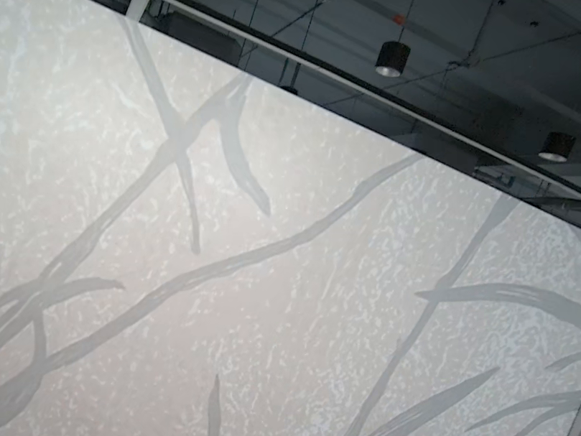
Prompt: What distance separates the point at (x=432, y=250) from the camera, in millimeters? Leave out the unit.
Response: 752

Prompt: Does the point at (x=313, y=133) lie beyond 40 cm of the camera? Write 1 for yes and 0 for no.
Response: 1

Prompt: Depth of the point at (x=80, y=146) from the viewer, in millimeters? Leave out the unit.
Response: 520

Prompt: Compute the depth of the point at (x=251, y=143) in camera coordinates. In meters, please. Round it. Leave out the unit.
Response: 0.61

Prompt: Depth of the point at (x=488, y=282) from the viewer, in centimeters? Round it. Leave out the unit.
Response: 80

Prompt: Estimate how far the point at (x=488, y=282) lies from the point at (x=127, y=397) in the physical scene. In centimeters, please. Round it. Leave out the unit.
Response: 55

